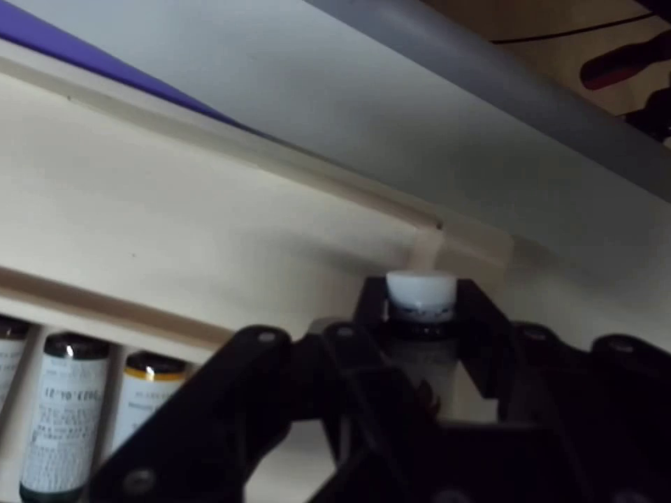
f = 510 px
| the small bottle at pixel <421, 290>/the spot at <531, 161> farther from lens | the spot at <531, 161> |
| true distance the small bottle at pixel <421, 290> to the spot at <531, 161> | 15 cm |
| the spot at <321, 127> → the spot at <110, 321> length | 12 cm |
